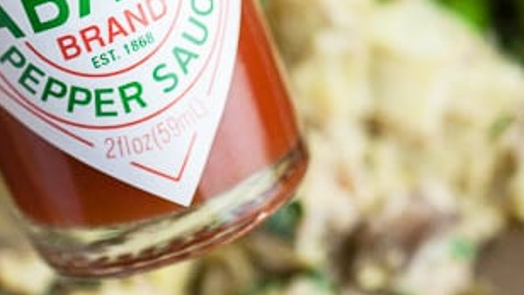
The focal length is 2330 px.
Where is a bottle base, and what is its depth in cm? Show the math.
Location: (170, 227)
Opposite edges: (51, 265), (300, 179)
Span in pixels = sqrt((300 - 51)**2 + (265 - 179)**2) = 263 px
Real span ~ 3.4 cm
Distance from the camera = focal length * real span / span in pixels = 2330 * 3.4 / 263 = 30.1 cm
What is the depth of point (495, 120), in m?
0.373
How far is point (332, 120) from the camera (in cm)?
35.6
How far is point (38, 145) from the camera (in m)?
0.289
